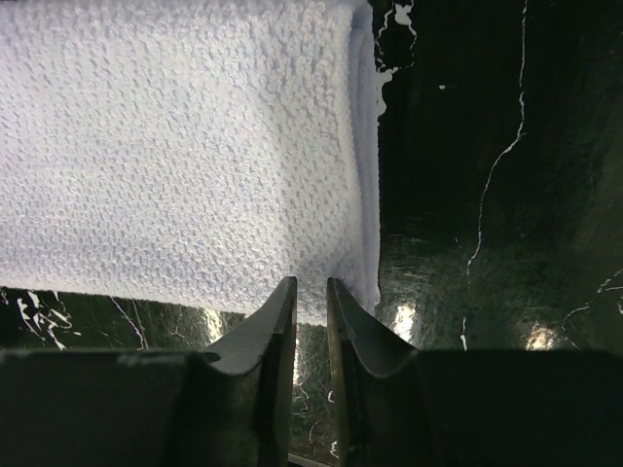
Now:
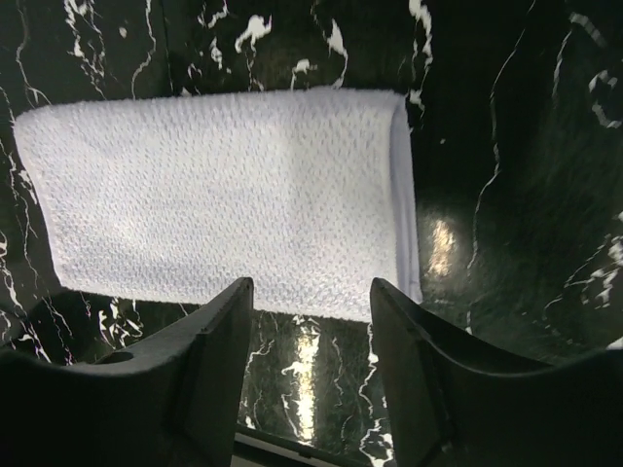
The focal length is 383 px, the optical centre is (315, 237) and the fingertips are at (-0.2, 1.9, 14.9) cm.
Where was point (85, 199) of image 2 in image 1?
out of view
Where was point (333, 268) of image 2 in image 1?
[271, 250]
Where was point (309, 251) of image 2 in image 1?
[238, 227]
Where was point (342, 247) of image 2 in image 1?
[282, 224]
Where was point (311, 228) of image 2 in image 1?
[238, 196]
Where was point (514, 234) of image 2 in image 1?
[535, 224]
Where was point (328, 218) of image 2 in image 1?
[261, 183]
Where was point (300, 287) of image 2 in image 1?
[226, 277]
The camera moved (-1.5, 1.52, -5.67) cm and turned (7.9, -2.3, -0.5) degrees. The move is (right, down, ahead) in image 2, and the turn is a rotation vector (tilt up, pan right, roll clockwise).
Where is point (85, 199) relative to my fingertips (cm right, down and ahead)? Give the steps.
In image 1: out of view, so can't triangulate
Depth by eye ≈ 24.8 cm
Right of the camera ≈ -15.1 cm
Down from the camera ≈ -2.5 cm
From the fingertips = (right, down, depth) - fingertips = (-15.1, -2.5, 24.8) - (-0.2, 1.9, 14.9) = (-14.9, -4.4, 9.9) cm
Would the fingertips close on that exact spot? no
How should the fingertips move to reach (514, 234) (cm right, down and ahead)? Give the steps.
In image 1: (535, 224)
Lens distortion: small
Without the rotation = (535, 224) rotated by (-7.9, 2.3, 0.5) degrees = (557, 279)
Shift in y = 279 - 234 = 45 px
Pixels from centre = 279 - 237 = 42 px
Depth = (focal length × move down - pixels from centre × move ahead) / shift = (383 × 1.52 - 42 × (-5.67)) / 45 = (582.16 - (-238.14)) / 45 = 820.3 / 45 = 18.2 cm
Right of the camera = (x - centre x) × depth / focal length = (514 - 315) × 18.2 / 383 = 9.5 cm
Down from the camera = (y - centre y) × depth / focal length = (234 - 237) × 18.2 / 383 = -0.1 cm
From the fingertips = (right, down, depth) - fingertips = (9.5, -0.1, 18.2) - (-0.2, 1.9, 14.9) = (9.7, -2.0, 3.3) cm
Would the fingertips close on that exact spot? no
